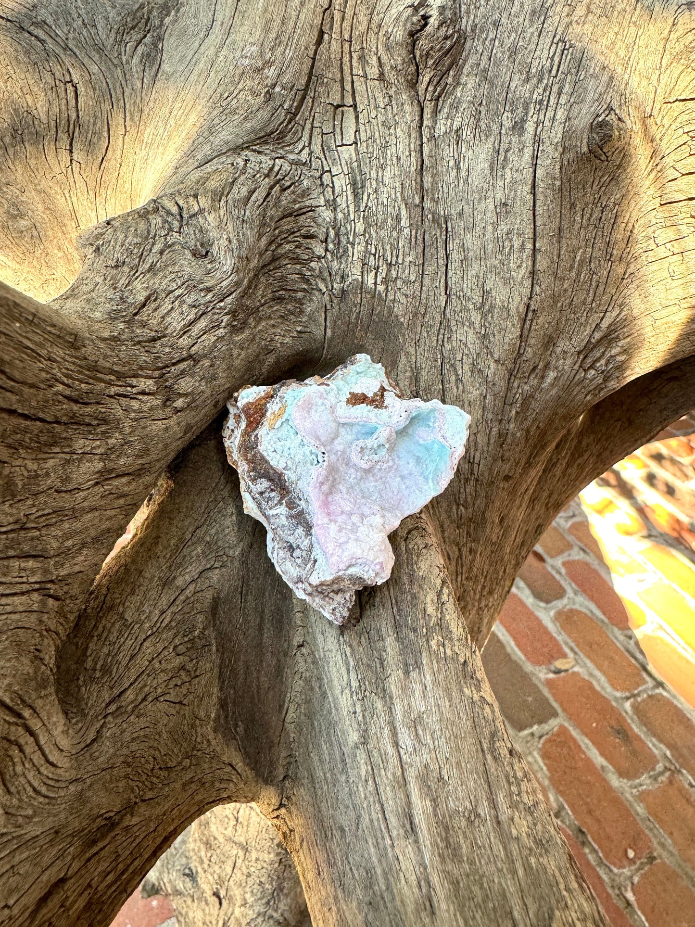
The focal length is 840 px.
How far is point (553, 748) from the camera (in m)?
1.083
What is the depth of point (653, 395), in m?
0.748
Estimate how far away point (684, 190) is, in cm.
56.1
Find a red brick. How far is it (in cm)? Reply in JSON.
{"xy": [592, 800], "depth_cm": 103.5}
